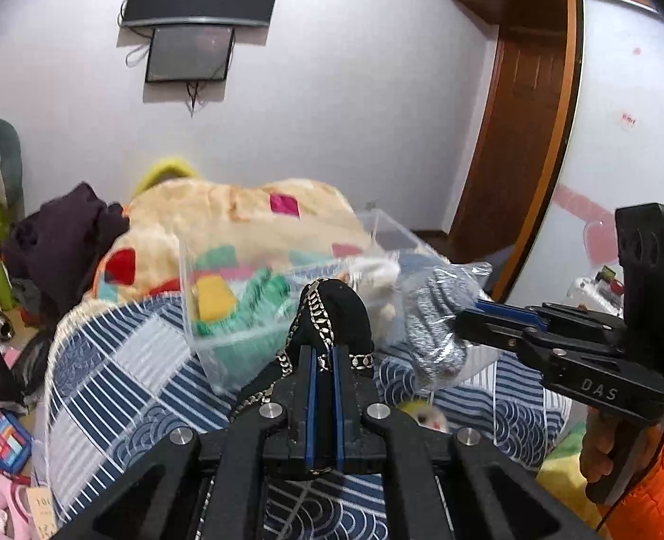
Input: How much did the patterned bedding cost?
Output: Can't tell from the photo.
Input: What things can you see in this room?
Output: A bed, blanket, clear plastic bin, black cloth with gold trim, silvery wrapped item, wall-mounted screens, doorway, and another gripper.
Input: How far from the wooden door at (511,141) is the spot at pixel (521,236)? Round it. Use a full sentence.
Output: The straight-line distance between the spot at pixel (521,236) and the wooden door at (511,141) is 102 centimeters.
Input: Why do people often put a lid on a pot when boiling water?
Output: A lid traps heat and steam, so the water boils faster.
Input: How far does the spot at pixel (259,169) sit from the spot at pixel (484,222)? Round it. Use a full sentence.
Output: The direct distance between the spot at pixel (484,222) and the spot at pixel (259,169) works out to 169 centimeters.
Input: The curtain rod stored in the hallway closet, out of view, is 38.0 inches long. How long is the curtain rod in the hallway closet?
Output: The curtain rod is 38.0 inches long.
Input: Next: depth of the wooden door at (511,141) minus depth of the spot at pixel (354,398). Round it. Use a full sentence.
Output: Relative to the camera, the wooden door at (511,141) is deeper than the spot at pixel (354,398) by 161 centimeters.
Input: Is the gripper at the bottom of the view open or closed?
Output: It looks closed or nearly closed.
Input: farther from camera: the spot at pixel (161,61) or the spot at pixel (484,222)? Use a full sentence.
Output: Of the spot at pixel (161,61) and the spot at pixel (484,222), the one sitting further away is the spot at pixel (484,222).
